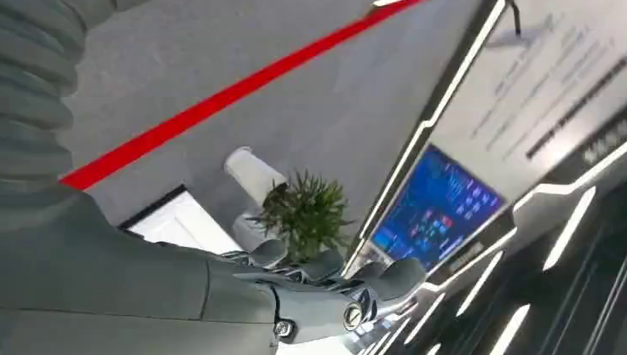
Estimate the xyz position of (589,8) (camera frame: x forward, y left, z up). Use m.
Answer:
(4.070, -3.092, 1.887)

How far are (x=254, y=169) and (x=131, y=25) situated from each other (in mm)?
1454

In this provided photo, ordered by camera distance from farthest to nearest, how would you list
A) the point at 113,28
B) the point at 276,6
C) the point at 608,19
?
the point at 608,19 > the point at 276,6 > the point at 113,28

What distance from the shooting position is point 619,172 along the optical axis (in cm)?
461.3

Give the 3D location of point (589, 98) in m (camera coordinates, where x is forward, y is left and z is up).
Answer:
(4.453, -3.381, 0.972)

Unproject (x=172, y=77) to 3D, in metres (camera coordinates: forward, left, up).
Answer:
(1.910, 0.727, 0.515)

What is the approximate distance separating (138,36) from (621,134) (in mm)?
5287

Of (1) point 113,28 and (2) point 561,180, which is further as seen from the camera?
(2) point 561,180

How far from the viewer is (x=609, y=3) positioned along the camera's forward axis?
3.94 meters

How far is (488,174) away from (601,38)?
2426 mm

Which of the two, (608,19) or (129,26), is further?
(608,19)

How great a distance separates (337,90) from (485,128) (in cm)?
319.5

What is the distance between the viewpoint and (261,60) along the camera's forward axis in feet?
7.84

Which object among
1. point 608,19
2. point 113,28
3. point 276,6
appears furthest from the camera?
point 608,19

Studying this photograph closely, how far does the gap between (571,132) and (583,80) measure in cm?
69.9

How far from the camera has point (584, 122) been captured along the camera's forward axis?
4.60m

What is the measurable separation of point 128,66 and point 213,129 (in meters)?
0.86

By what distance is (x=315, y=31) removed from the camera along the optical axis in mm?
2609

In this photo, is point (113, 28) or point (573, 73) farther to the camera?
point (573, 73)

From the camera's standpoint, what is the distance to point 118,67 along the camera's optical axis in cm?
164.6

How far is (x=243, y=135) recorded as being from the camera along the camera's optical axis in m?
2.83

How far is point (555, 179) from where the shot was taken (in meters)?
5.21

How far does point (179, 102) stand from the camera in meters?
2.07
